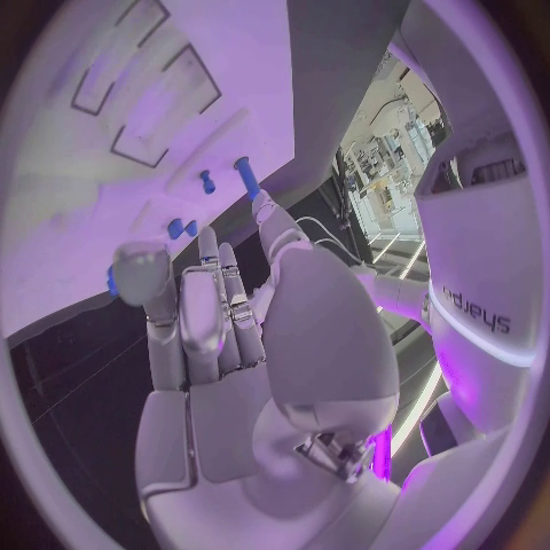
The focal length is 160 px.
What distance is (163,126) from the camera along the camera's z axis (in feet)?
0.219

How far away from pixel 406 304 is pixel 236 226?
0.531 metres

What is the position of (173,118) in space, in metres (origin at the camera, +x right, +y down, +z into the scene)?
(-0.060, -0.078, 0.067)

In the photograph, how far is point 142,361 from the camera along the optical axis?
0.595m

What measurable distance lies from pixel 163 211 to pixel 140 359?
0.797 m

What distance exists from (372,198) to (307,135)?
3.837 metres

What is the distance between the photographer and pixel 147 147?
6.9 cm

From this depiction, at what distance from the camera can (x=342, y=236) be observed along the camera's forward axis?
27.53 inches

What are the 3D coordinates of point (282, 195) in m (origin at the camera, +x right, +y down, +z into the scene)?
(0.040, -0.195, 0.454)

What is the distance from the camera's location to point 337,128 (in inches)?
9.06

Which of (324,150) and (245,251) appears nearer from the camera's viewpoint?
(324,150)

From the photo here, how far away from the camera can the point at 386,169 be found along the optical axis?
2572 millimetres

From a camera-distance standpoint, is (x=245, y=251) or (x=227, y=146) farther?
(x=245, y=251)

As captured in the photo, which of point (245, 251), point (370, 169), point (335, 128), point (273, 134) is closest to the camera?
point (273, 134)

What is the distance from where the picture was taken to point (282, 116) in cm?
14.5

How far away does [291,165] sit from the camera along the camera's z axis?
291mm

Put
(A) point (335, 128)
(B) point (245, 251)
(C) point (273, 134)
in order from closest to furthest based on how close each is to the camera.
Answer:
1. (C) point (273, 134)
2. (A) point (335, 128)
3. (B) point (245, 251)

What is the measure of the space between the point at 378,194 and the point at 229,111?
3977 millimetres

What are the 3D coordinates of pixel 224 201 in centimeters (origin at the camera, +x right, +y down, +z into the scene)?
(-8.0, -10.3, 25.5)

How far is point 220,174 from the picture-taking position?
0.579 feet

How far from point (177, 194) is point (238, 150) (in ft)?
0.274

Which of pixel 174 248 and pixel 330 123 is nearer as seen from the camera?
pixel 330 123

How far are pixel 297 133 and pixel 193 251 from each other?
34.1 centimetres
